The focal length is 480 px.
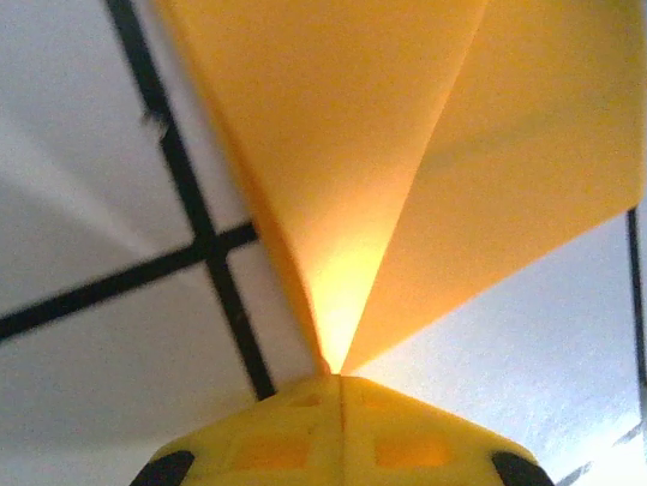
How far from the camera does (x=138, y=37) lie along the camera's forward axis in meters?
0.068

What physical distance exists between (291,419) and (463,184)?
2.21 inches

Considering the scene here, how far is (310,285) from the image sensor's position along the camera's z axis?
0.285 ft

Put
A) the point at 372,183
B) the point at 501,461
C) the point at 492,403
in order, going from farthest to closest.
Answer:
the point at 492,403 > the point at 372,183 > the point at 501,461

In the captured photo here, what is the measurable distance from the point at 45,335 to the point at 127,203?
0.024 meters

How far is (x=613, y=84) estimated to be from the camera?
10.6 cm

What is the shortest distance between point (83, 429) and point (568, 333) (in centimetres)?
10.9

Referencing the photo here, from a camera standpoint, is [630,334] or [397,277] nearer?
[397,277]

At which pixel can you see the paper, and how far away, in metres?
(427, 154), 0.091 metres

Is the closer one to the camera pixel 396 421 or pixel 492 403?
pixel 396 421

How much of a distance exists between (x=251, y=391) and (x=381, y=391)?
0.94 inches

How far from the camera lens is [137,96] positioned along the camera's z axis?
0.070 metres

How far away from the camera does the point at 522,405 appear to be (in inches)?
4.62

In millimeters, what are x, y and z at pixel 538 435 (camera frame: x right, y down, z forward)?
(55, 49, 122)

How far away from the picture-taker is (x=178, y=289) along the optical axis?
0.259 ft

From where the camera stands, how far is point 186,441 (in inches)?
2.69

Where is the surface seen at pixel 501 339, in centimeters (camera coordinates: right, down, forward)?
(4.1, 2.2, 11.0)

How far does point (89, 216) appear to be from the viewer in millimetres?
71
